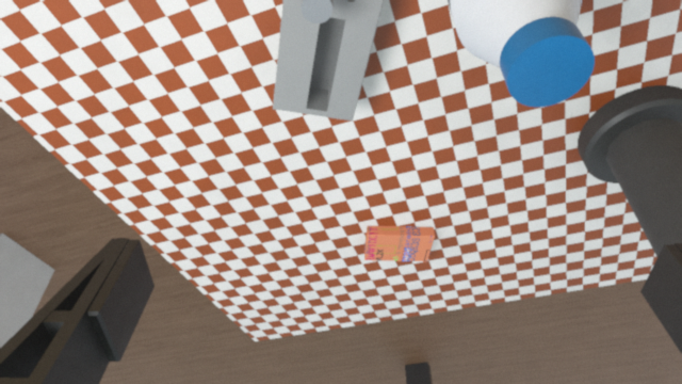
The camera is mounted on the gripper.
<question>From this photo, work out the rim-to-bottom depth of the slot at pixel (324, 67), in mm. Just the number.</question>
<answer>26</answer>
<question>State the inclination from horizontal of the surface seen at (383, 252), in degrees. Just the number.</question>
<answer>0</answer>
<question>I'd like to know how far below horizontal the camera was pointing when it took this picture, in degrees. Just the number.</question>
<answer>42</answer>
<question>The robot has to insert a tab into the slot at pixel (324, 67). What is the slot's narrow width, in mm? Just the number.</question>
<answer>15</answer>
